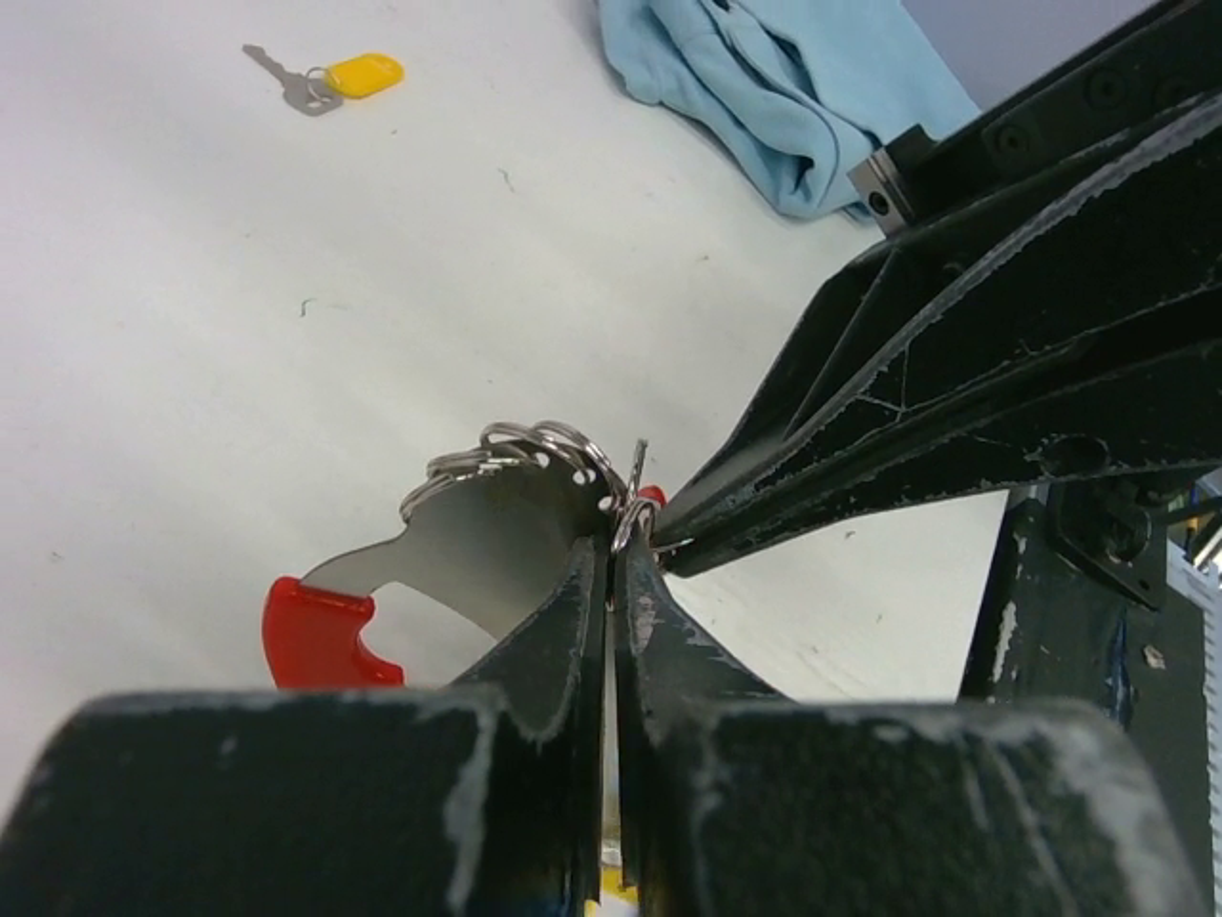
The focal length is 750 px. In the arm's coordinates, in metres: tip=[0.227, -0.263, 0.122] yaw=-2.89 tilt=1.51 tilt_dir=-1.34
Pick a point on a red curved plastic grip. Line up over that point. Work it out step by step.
Red curved plastic grip: pixel (312, 625)
Spot straight below the gripper: (496, 715)
Gap right in the image ≈ -0.054 m
Gap up in the image ≈ -0.013 m (measured in the arm's xy plane; from this camera angle, the point appears above the landing spot)
Image right, in the arm's axes = (cos(yaw), sin(yaw)) = (cos(-2.89), sin(-2.89)) = (-0.969, -0.249)
Image up, in the arm's axes = (-sin(yaw), cos(yaw)) = (0.249, -0.969)
Move = gap right * image right + gap up * image up = -0.054 * (-0.969, -0.249) + (-0.013) * (0.249, -0.969) = (0.049, 0.026) m
New position = tip + move = (0.227, -0.263) + (0.049, 0.026) = (0.276, -0.237) m
Length of the move = sqrt(0.049^2 + 0.026^2) = 0.055 m
Lined up already (within 0.02 m)? 0.055 >= 0.02, so no
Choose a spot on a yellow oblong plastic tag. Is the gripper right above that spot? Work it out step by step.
Yellow oblong plastic tag: pixel (367, 75)
Spot straight below the gripper: (496, 715)
Gap right in the image ≈ -0.097 m
Gap up in the image ≈ 0.305 m
Image right, in the arm's axes = (cos(yaw), sin(yaw)) = (cos(-2.89), sin(-2.89)) = (-0.969, -0.249)
Image up, in the arm's axes = (-sin(yaw), cos(yaw)) = (0.249, -0.969)
Move = gap right * image right + gap up * image up = -0.097 * (-0.969, -0.249) + 0.305 * (0.249, -0.969) = (0.170, -0.271) m
New position = tip + move = (0.227, -0.263) + (0.170, -0.271) = (0.397, -0.534) m
Length of the move = sqrt(0.170^2 + (-0.271)^2) = 0.320 m
Lined up (within 0.02 m)? 0.320 >= 0.02, so no
